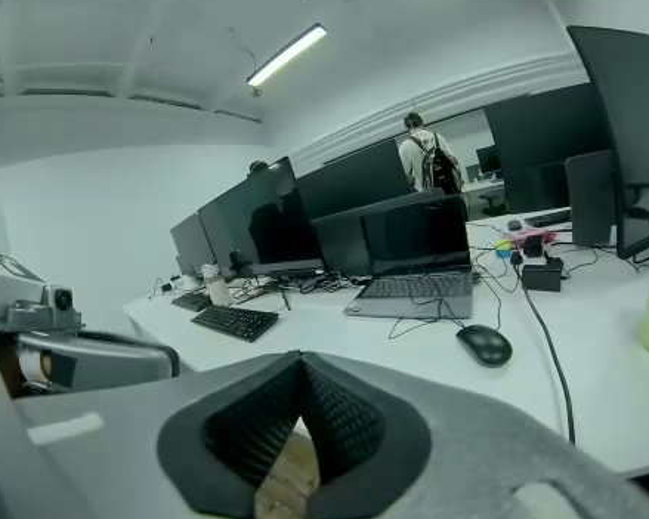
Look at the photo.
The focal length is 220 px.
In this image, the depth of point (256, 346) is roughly 0.551 m.
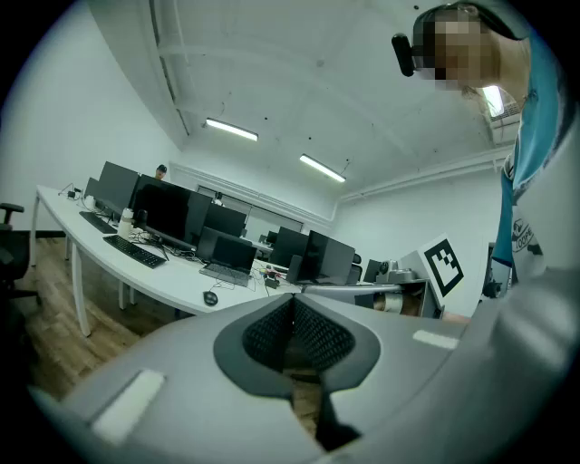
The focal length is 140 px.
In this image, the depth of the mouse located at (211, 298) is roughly 0.483 m.
